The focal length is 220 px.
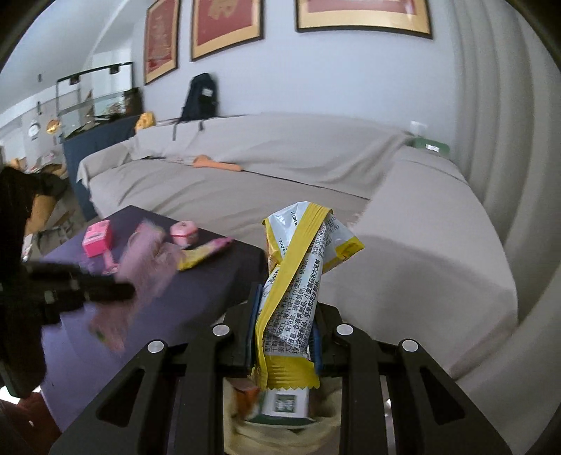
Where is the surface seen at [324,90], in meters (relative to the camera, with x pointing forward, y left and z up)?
(0.913, -0.222, 0.744)

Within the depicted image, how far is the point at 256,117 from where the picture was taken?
3.156 ft

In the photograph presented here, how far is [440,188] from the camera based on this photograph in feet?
1.202

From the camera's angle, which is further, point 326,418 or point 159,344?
point 326,418

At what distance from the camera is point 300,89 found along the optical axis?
3.193 feet

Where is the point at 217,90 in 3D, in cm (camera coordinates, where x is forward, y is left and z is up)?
(122.3, 44.2, 101.8)

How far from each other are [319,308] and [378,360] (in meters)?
0.039

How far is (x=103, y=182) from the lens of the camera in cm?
116.3

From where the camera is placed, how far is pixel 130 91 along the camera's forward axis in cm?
159.3

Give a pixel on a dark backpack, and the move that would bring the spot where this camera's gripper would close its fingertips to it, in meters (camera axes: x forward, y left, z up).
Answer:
[200, 95], offset (1.031, 0.542, 0.980)

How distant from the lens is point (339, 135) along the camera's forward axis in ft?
2.579

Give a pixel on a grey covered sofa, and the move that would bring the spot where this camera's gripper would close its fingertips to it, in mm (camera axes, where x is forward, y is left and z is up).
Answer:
(281, 182), offset (751, 1, 256)

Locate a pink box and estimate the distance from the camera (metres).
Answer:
(96, 240), 0.405 metres

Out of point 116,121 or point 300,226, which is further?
point 116,121

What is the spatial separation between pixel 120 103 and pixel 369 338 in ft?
9.421

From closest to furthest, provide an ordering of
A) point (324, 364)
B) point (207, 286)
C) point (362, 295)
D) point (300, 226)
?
point (324, 364) → point (300, 226) → point (362, 295) → point (207, 286)

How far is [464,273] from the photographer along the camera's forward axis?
18.8cm

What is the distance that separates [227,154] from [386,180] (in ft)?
3.083

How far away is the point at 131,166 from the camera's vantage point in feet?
4.400

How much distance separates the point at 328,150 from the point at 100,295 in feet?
2.886
